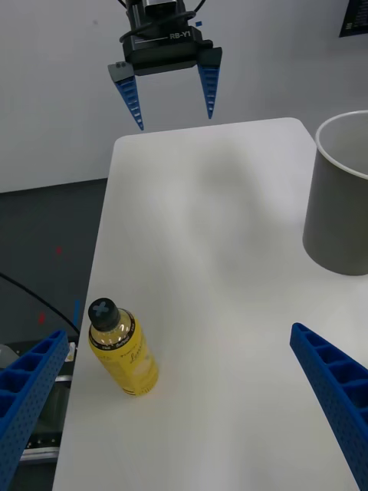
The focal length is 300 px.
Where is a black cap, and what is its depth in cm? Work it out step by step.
Location: (101, 314)
Edge pixels: (96, 299), (111, 329)
Apparent span = √((111 - 96)² + (329 - 299)²) = 34 px
True span ≈ 3.6 cm
Depth = focal length · true span / apparent span = 300 · 3.6 / 34 = 31.8 cm
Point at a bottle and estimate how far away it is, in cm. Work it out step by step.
Location: (119, 341)
Edge pixels: (101, 361), (141, 332)
Apparent span = √((141 - 101)² + (361 - 332)²) = 49 px
True span ≈ 5.7 cm
Depth = focal length · true span / apparent span = 300 · 5.7 / 49 = 34.9 cm
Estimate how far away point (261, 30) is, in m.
1.481
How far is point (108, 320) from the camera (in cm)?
32.0
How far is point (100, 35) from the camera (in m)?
1.434
